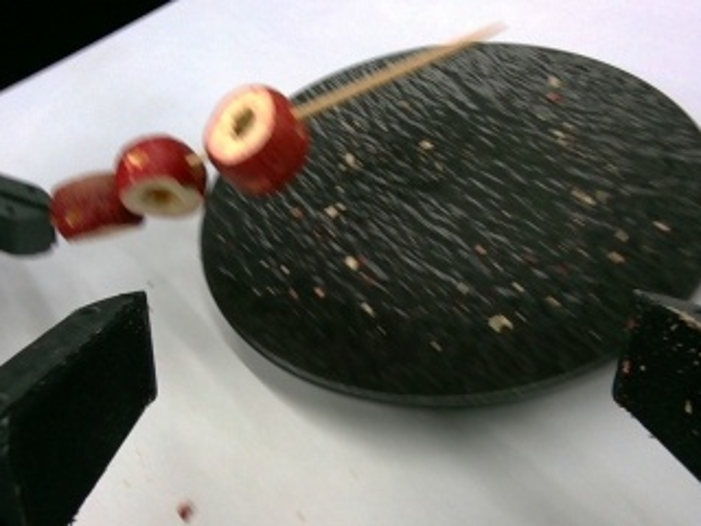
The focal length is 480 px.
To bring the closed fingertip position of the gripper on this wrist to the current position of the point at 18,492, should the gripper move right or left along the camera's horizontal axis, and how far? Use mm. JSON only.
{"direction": "left", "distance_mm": 46}

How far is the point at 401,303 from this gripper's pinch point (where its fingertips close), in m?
0.069

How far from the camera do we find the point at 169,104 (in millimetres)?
344

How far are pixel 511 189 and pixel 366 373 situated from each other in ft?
0.348

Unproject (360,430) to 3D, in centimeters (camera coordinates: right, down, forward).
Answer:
(0.3, 5.8, 16.5)

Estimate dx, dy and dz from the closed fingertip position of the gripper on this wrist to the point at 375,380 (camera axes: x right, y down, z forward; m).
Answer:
(0.002, 0.031, 0.040)

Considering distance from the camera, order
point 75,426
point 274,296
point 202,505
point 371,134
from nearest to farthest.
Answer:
point 75,426 → point 202,505 → point 274,296 → point 371,134

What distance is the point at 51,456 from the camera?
61 mm

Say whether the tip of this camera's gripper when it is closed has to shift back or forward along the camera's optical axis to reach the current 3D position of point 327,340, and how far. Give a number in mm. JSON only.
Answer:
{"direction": "forward", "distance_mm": 57}

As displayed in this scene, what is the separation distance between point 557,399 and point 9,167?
38.3 cm

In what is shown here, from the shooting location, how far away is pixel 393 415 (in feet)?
0.546

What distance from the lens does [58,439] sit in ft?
0.205

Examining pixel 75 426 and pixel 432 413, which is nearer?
pixel 75 426

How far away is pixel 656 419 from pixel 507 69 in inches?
8.29

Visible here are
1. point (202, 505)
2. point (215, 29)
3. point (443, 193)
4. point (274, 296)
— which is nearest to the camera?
point (202, 505)

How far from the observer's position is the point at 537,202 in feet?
0.651

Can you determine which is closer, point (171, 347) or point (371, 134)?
point (171, 347)

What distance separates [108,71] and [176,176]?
13.23 inches

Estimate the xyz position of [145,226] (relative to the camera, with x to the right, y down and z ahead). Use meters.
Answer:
(-0.113, -0.020, 0.261)

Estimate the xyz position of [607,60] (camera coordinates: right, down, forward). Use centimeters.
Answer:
(14.3, -11.3, 26.7)

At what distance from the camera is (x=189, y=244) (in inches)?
9.57

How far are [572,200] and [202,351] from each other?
0.165 m

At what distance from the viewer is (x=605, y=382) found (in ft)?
0.521

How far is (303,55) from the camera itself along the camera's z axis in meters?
0.346

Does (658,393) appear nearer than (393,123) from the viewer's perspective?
Yes

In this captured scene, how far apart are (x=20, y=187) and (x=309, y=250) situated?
0.114 m

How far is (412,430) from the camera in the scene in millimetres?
162
